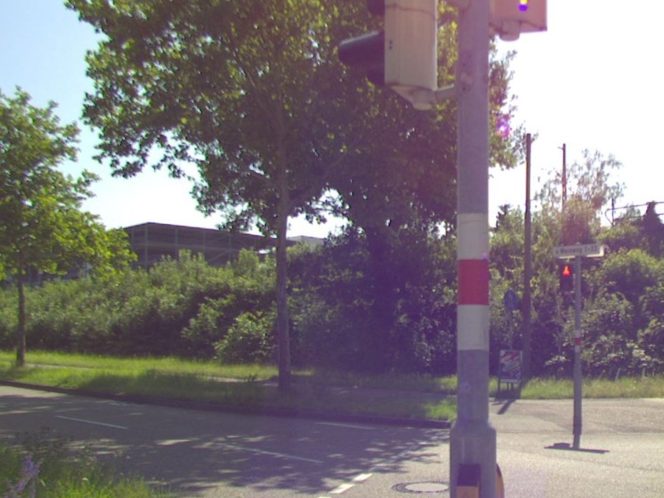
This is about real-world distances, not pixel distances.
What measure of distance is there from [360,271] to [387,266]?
1.12 m

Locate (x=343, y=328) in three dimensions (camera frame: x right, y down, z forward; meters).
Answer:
(0.52, 3.28, 31.64)

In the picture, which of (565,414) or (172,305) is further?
(172,305)

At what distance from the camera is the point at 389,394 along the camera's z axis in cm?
2392

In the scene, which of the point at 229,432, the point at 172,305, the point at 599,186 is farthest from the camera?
the point at 599,186

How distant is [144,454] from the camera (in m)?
11.0

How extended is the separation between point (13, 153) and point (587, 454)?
2924cm

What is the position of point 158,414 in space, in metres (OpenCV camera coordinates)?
(-4.19, 3.98, 18.90)

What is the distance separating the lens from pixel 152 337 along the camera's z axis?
1882 inches

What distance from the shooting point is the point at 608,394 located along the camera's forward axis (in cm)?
1932

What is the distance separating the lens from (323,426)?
15.0 m

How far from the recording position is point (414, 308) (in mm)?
31555

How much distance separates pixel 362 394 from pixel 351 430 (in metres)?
9.42

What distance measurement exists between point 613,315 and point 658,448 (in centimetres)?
1427

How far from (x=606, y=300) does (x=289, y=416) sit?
1628 centimetres

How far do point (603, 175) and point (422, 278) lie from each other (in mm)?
41340

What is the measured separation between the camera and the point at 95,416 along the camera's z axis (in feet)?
60.4

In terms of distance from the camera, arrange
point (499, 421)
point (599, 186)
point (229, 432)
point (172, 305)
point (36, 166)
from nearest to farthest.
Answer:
point (229, 432) → point (499, 421) → point (36, 166) → point (172, 305) → point (599, 186)

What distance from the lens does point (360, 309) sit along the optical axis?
29881 millimetres

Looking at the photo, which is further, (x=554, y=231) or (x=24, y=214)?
(x=554, y=231)

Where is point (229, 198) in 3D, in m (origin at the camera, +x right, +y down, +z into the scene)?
(-3.91, -1.89, 30.94)

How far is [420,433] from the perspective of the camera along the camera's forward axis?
536 inches

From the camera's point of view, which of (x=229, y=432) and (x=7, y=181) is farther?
(x=7, y=181)
